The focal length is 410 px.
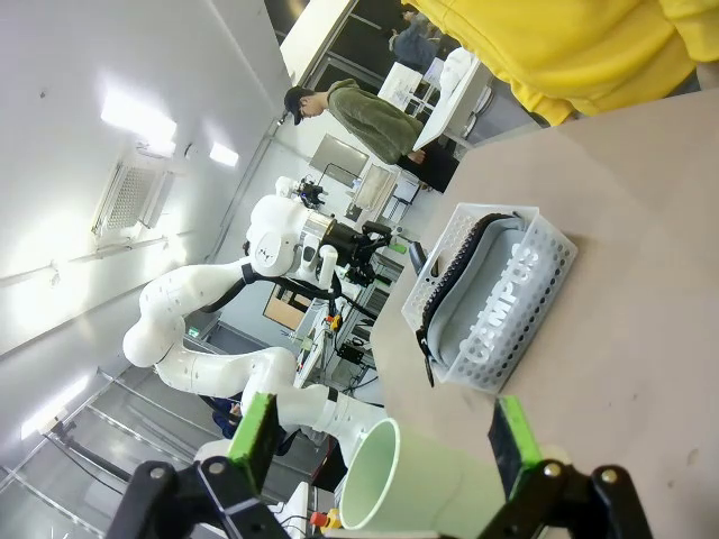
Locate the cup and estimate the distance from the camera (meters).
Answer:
(416, 482), 0.233 meters

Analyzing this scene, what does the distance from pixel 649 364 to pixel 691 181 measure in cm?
17.0

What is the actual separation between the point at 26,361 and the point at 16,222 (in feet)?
3.524

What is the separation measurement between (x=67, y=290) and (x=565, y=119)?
2.992 m

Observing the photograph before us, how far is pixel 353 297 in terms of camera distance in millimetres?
2352

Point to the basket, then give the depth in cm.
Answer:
(552,259), 40.8 cm

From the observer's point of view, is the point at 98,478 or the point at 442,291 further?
the point at 98,478

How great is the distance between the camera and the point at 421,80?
3.980 m

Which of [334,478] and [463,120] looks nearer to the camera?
[463,120]

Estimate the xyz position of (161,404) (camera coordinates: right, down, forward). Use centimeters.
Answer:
(-200.6, 128.7, 364.0)

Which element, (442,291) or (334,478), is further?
(334,478)

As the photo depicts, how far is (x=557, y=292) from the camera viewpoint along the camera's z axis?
1.372ft

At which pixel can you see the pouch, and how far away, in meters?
(470, 276), 0.453 meters

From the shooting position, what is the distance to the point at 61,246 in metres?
2.107

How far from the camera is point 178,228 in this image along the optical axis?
382.4cm

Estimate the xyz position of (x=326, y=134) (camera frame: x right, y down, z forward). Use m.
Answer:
(-0.443, -1.866, 5.089)

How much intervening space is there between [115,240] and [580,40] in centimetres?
324.0

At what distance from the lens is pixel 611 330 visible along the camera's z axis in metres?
0.312

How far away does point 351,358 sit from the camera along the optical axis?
240.2 centimetres

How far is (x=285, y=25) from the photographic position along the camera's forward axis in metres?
4.681
